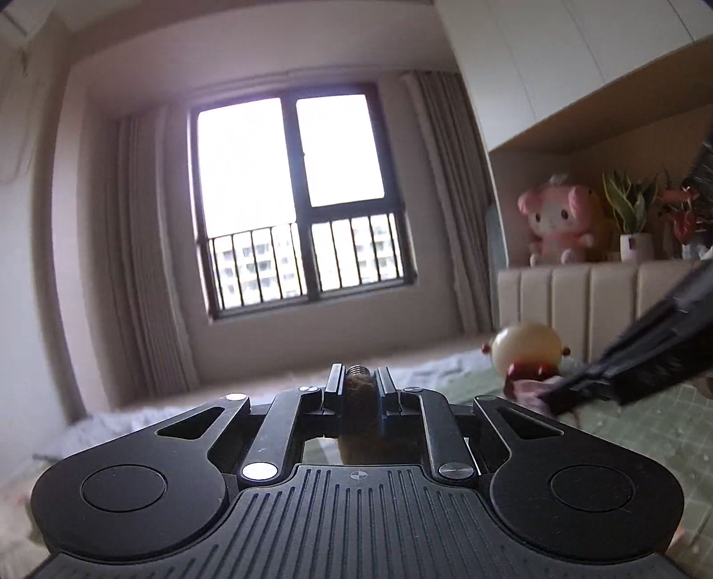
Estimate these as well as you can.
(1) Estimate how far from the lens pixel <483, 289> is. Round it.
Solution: around 2.1 metres
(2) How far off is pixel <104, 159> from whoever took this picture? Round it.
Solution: around 1.6 metres
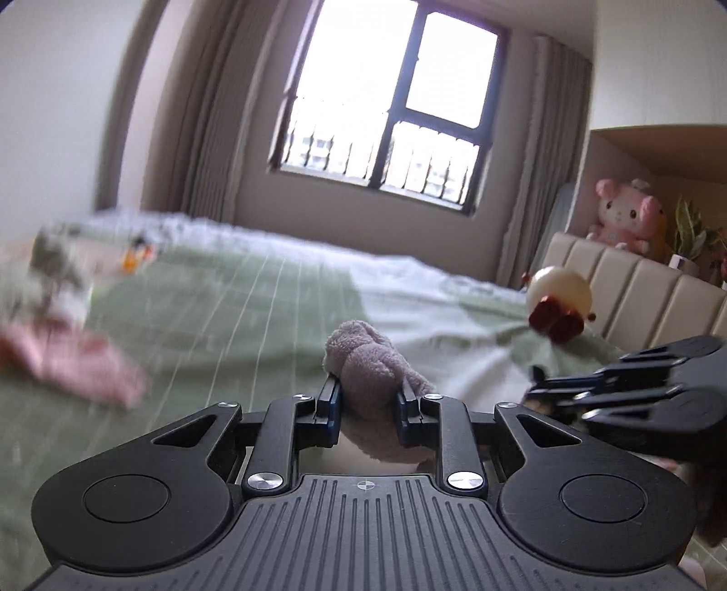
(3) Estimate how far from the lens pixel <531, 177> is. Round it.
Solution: around 2.0 metres
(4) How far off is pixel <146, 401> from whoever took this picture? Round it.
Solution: around 0.3 metres
